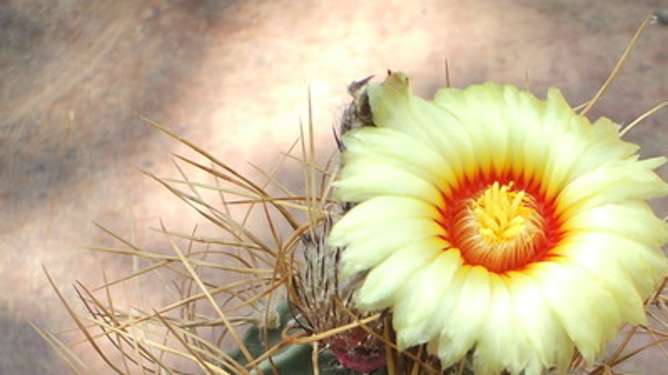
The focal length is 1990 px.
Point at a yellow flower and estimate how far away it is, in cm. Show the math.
Location: (498, 224)
Endpoints: (341, 167), (658, 284)
Apparent size = sqrt((658 - 341)^2 + (284 - 167)^2) = 338 px
Physical size: about 6.4 cm
Distance = focal length * physical size / apparent size = 1990 * 6.4 / 338 = 37.7 cm
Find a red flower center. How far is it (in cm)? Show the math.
Location: (500, 224)
Endpoints: (443, 212), (558, 235)
Apparent size = sqrt((558 - 443)^2 + (235 - 212)^2) = 117 px
Physical size: about 2.2 cm
Distance = focal length * physical size / apparent size = 1990 * 2.2 / 117 = 37.4 cm
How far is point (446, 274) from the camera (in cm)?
36.5
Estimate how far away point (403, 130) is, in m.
0.382
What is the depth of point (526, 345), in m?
0.362
